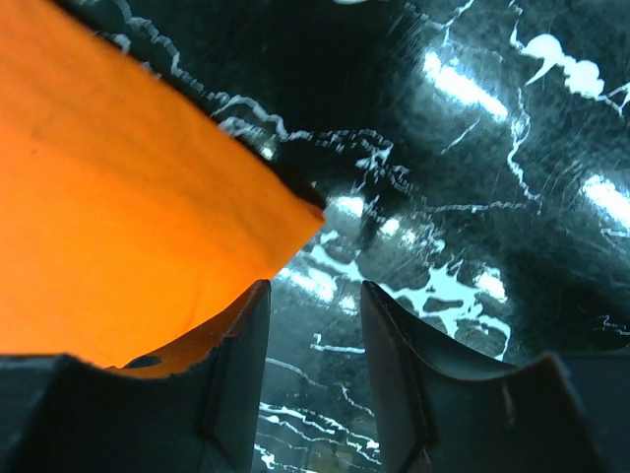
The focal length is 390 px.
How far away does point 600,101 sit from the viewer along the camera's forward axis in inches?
4.68

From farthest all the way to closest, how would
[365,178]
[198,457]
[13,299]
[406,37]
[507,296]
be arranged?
[13,299] → [507,296] → [365,178] → [406,37] → [198,457]

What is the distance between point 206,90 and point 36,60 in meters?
0.06

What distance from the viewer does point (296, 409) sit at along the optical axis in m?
0.23

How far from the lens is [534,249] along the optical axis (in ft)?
0.50

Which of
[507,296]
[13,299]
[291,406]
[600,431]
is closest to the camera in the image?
[600,431]

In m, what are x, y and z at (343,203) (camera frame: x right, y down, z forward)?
(0.009, -0.014, 0.148)

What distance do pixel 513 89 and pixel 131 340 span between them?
208 millimetres

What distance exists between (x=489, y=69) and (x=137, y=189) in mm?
131

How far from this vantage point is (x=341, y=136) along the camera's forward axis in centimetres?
13.2

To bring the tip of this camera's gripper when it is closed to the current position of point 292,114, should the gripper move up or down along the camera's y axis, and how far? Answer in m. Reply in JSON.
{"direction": "up", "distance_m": 0.062}

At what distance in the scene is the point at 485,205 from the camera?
144mm

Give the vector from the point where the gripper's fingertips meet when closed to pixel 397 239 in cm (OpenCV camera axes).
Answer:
(3.3, -2.0, 0.7)

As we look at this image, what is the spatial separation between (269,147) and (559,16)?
95 millimetres

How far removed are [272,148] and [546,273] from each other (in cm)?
12.3

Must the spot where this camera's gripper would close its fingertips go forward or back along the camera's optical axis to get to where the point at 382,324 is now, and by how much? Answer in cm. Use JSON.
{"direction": "back", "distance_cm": 4.6}

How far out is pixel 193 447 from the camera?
6.4 cm

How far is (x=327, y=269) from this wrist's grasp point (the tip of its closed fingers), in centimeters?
2.1

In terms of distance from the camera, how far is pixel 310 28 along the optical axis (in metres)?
0.11

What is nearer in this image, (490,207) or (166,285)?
(490,207)

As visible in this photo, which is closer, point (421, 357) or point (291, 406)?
point (421, 357)

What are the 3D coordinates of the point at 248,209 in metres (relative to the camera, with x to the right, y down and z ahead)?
(-0.028, -0.012, 0.151)

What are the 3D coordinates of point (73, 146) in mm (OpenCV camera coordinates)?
(-90, -34, 139)

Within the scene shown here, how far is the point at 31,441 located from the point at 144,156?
12.5cm

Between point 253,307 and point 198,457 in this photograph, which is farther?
point 253,307

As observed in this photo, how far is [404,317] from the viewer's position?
10.7 centimetres

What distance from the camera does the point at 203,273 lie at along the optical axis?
0.17 metres
